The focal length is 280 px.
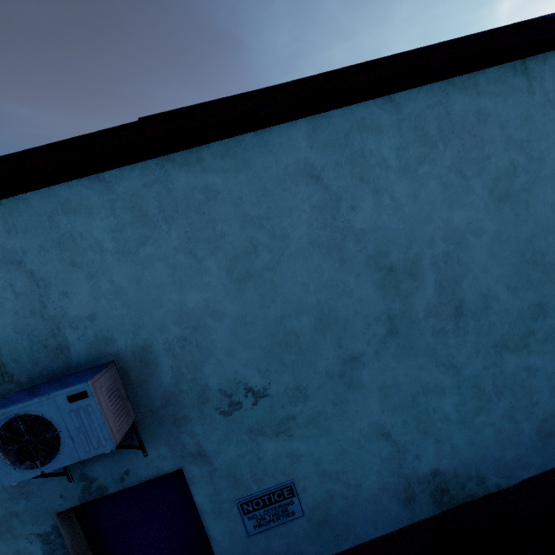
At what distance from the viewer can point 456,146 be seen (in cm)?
248

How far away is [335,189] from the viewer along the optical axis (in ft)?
7.88

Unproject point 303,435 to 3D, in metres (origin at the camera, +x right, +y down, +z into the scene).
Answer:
(0.24, 1.48, 2.59)

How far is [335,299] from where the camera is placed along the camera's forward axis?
2496mm

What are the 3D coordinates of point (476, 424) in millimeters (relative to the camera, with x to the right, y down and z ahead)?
(1989, 1469, 2773)

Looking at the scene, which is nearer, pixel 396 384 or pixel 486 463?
pixel 396 384

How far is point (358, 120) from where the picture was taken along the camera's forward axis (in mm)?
2369

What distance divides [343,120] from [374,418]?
2.71 meters

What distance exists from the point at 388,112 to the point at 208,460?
346 centimetres

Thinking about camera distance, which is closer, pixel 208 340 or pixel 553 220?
pixel 208 340

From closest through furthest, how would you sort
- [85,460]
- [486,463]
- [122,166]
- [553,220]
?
[122,166], [85,460], [553,220], [486,463]

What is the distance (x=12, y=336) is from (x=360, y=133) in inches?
131

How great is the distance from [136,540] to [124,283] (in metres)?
2.54

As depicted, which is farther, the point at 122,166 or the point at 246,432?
the point at 246,432

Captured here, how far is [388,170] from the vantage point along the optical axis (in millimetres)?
2438

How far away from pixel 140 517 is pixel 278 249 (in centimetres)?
289

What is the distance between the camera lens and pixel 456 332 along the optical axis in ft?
8.71

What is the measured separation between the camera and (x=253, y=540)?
8.65ft

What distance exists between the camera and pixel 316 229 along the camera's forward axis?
242cm

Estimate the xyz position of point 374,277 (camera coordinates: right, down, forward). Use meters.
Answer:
(0.88, 0.00, 2.52)

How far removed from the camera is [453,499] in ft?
9.29

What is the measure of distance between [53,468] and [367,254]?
290 centimetres

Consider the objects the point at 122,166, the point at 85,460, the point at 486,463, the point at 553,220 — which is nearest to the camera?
the point at 122,166
